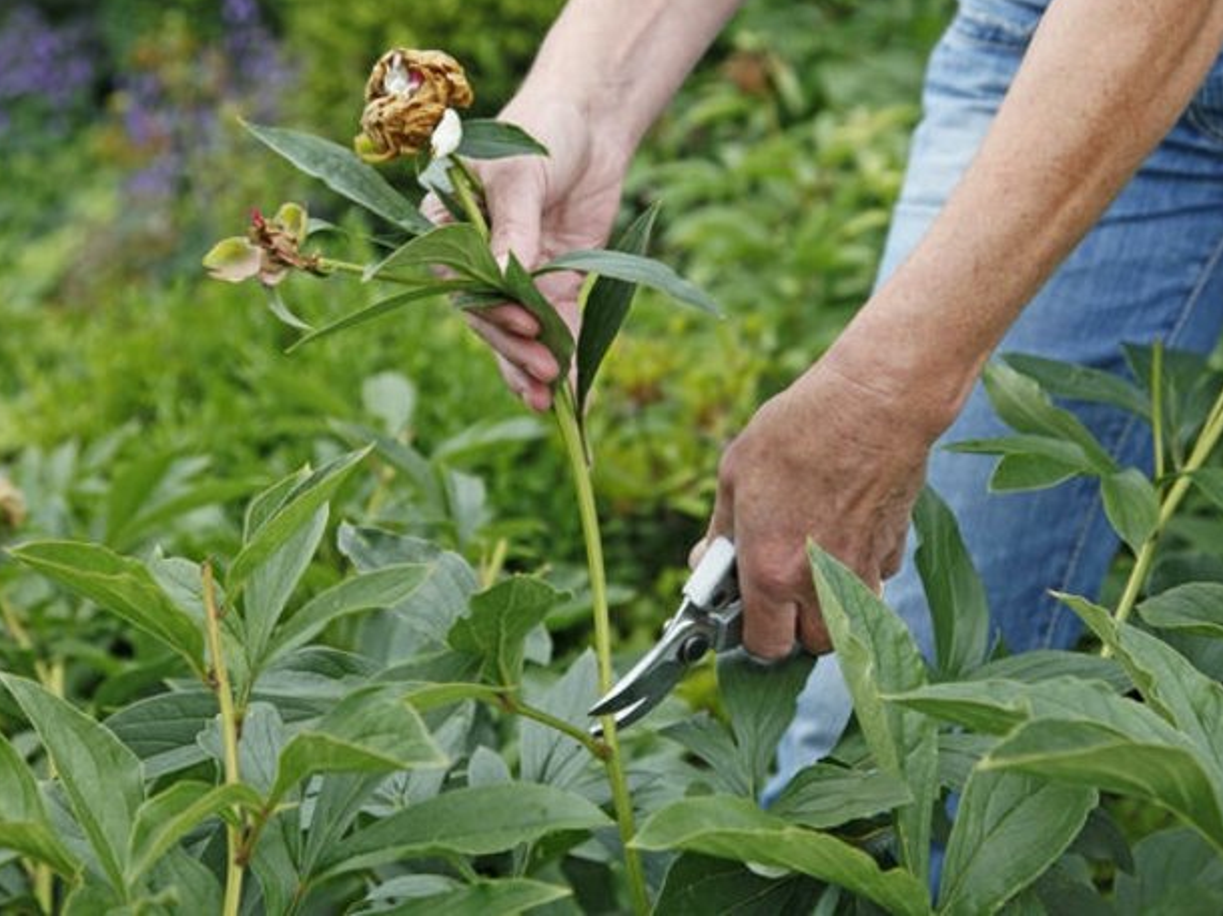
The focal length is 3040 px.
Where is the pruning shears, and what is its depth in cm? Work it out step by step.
Pixel: (682, 638)
Edge pixels: (598, 734), (734, 546)
Apparent size = √((734 - 598)² + (734 - 546)²) = 232 px
Real size ≈ 10.9 cm
Distance from the camera = focal length · real size / apparent size = 3040 · 10.9 / 232 = 142.8 cm
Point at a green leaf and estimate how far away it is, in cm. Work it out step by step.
Pixel: (871, 686)
Edge pixels: (810, 542), (927, 898)
Apparent size = √((927 - 810)² + (898 - 542)²) = 375 px
Real size ≈ 15.7 cm
Distance from the camera = focal length · real size / apparent size = 3040 · 15.7 / 375 = 127.3 cm
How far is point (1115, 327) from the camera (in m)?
1.747
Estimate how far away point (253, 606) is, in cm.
130.1
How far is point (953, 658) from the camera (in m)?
1.426
